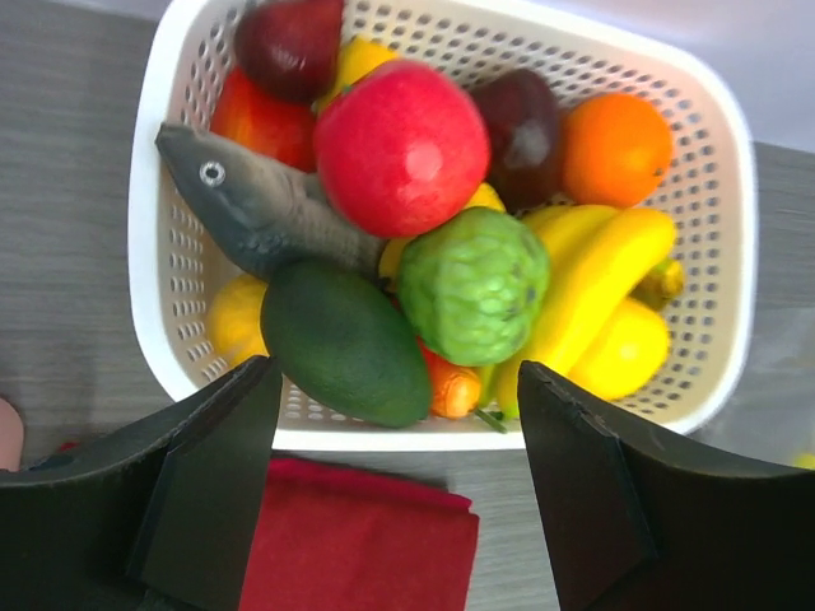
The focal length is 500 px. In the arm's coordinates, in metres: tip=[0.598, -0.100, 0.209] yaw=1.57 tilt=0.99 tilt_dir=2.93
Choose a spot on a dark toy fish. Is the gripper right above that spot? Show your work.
Dark toy fish: at (264, 210)
Going straight down, the gripper lands at: (351, 363)
Error right in the image ≈ -0.037 m
Error up in the image ≈ 0.068 m
Image right, in the arm's axes = (cos(yaw), sin(yaw)) = (cos(1.57), sin(1.57)) = (0.001, 1.000)
Image up, in the arm's axes = (-sin(yaw), cos(yaw)) = (-1.000, 0.001)
Move = error right × image right + error up × image up = -0.037 × (0.001, 1.000) + 0.068 × (-1.000, 0.001) = (-0.068, -0.037) m
New position = tip + move = (0.598, -0.100) + (-0.068, -0.037) = (0.530, -0.137) m
Distance to move = √((-0.068)² + (-0.037)²) = 0.077 m
Lined up (within 0.02 m)? 0.077 ≥ 0.02, so no
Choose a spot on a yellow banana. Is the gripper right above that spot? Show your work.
Yellow banana: at (595, 279)
Going straight down, the gripper lands at: (351, 363)
Error right in the image ≈ 0.127 m
Error up in the image ≈ 0.042 m
Image right, in the arm's axes = (cos(yaw), sin(yaw)) = (cos(1.57), sin(1.57)) = (0.001, 1.000)
Image up, in the arm's axes = (-sin(yaw), cos(yaw)) = (-1.000, 0.001)
Move = error right × image right + error up × image up = 0.127 × (0.001, 1.000) + 0.042 × (-1.000, 0.001) = (-0.042, 0.127) m
New position = tip + move = (0.598, -0.100) + (-0.042, 0.127) = (0.556, 0.027) m
Distance to move = √((-0.042)² + 0.127²) = 0.134 m
Lined up (within 0.02 m)? 0.134 ≥ 0.02, so no
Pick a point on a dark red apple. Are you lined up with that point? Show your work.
Dark red apple: at (287, 38)
Going straight down, the gripper lands at: (351, 363)
Error right in the image ≈ -0.029 m
Error up in the image ≈ 0.151 m
Image right, in the arm's axes = (cos(yaw), sin(yaw)) = (cos(1.57), sin(1.57)) = (0.001, 1.000)
Image up, in the arm's axes = (-sin(yaw), cos(yaw)) = (-1.000, 0.001)
Move = error right × image right + error up × image up = -0.029 × (0.001, 1.000) + 0.151 × (-1.000, 0.001) = (-0.151, -0.029) m
New position = tip + move = (0.598, -0.100) + (-0.151, -0.029) = (0.447, -0.129) m
Distance to move = √((-0.151)² + (-0.029)²) = 0.154 m
Lined up (within 0.02 m)? 0.154 ≥ 0.02, so no
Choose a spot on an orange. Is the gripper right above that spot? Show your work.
Orange: at (618, 136)
Going straight down, the gripper lands at: (351, 363)
Error right in the image ≈ 0.173 m
Error up in the image ≈ 0.137 m
Image right, in the arm's axes = (cos(yaw), sin(yaw)) = (cos(1.57), sin(1.57)) = (0.001, 1.000)
Image up, in the arm's axes = (-sin(yaw), cos(yaw)) = (-1.000, 0.001)
Move = error right × image right + error up × image up = 0.173 × (0.001, 1.000) + 0.137 × (-1.000, 0.001) = (-0.137, 0.173) m
New position = tip + move = (0.598, -0.100) + (-0.137, 0.173) = (0.461, 0.073) m
Distance to move = √((-0.137)² + 0.173²) = 0.221 m
Lined up (within 0.02 m)? 0.221 ≥ 0.02, so no
